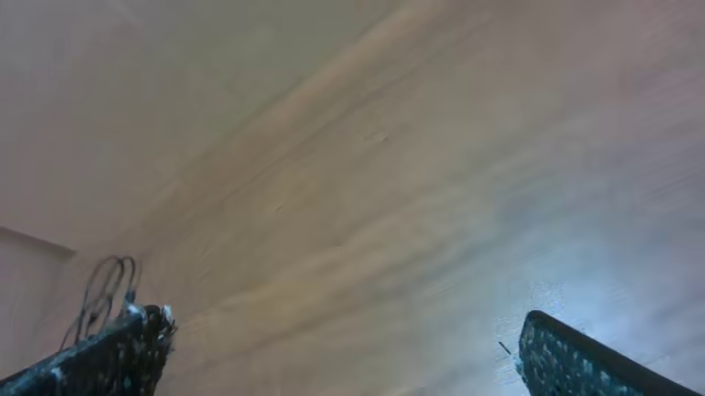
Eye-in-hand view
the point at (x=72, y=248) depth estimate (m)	0.966
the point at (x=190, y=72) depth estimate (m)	0.628
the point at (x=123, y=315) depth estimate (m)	0.647
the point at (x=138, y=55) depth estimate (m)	0.595
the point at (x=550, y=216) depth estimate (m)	0.299
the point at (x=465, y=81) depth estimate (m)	0.425
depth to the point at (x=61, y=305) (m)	0.846
